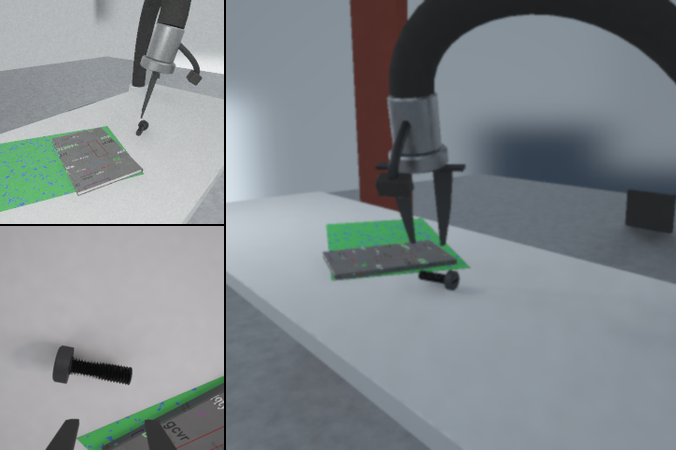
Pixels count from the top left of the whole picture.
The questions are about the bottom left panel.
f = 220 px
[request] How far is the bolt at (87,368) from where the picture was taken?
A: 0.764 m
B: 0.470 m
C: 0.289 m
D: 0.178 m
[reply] D
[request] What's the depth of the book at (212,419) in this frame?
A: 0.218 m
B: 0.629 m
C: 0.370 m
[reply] A
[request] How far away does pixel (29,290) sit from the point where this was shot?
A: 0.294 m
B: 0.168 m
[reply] B
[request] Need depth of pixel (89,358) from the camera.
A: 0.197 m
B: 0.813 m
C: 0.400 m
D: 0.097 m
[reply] A
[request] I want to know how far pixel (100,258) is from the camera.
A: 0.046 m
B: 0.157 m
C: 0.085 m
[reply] B
